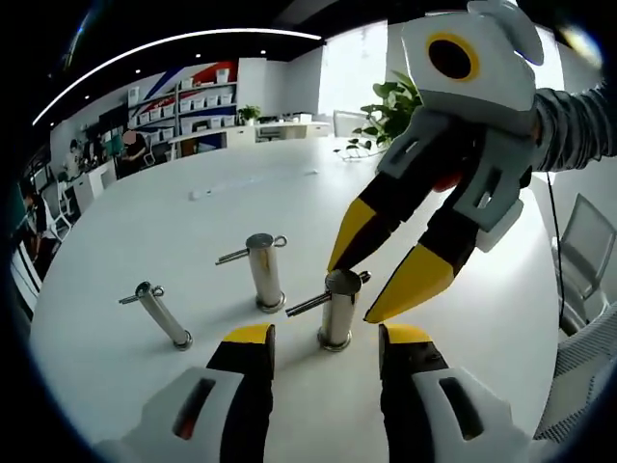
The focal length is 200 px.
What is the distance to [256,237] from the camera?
0.439 ft

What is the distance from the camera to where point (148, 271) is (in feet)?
0.574

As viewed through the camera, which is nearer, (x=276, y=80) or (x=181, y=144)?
(x=181, y=144)

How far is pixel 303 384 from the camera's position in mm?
110

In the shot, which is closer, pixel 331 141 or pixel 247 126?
pixel 331 141

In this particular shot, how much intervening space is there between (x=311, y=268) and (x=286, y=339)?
0.082m

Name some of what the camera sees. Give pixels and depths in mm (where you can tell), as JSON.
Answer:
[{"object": "outer pin", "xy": [159, 313], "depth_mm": 93}, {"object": "cotter pin", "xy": [139, 294]}]

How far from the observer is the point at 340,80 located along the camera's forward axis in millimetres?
3031

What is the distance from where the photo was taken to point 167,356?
0.105 meters

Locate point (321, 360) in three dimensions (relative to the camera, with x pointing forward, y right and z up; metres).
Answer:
(0.126, -0.001, -0.088)

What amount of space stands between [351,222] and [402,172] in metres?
0.041

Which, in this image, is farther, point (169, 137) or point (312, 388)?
point (169, 137)

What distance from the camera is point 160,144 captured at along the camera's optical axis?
3.184 m

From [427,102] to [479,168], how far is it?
58 mm

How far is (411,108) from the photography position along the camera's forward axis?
549 mm

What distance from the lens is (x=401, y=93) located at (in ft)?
1.829

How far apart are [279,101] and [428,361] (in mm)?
5756

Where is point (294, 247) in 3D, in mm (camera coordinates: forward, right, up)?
(234, -32, -13)
